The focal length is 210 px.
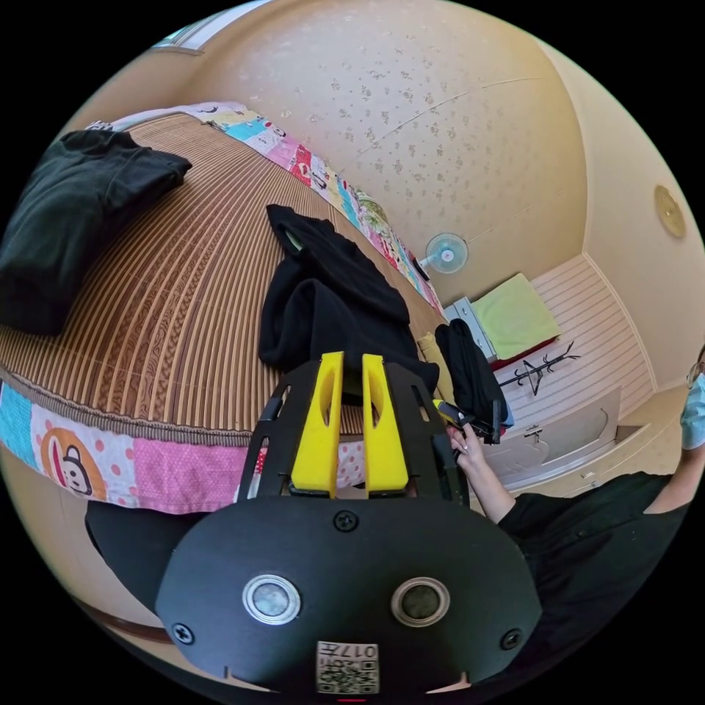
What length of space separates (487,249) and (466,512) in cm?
295.5

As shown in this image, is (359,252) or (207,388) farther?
(359,252)

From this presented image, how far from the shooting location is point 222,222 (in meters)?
0.308

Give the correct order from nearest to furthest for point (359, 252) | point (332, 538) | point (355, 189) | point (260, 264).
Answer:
point (332, 538) < point (260, 264) < point (359, 252) < point (355, 189)

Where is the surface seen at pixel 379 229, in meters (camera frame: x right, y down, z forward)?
(0.170, -0.960, 1.350)

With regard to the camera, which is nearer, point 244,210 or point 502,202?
point 244,210

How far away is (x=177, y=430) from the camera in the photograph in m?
0.158

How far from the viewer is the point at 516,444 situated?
2.089 meters

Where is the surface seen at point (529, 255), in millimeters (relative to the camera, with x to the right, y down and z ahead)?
(2441, -1479, 2087)

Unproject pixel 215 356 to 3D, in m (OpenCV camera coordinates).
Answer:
(-0.178, -0.005, 0.228)

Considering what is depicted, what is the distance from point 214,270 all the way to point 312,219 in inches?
16.41

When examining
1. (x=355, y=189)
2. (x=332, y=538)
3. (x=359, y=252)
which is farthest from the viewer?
(x=355, y=189)

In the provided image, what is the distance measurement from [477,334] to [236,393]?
3016 mm

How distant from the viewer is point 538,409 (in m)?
2.175

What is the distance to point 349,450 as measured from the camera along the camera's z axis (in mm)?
330

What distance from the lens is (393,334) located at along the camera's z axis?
632 millimetres

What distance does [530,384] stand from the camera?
2.333m

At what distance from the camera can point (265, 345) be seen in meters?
0.283

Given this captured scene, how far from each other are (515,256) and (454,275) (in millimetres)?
990

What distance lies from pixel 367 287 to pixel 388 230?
1.290 m

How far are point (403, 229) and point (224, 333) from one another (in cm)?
216.0

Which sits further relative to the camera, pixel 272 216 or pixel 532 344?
pixel 532 344

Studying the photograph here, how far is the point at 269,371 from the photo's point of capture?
11.31 inches
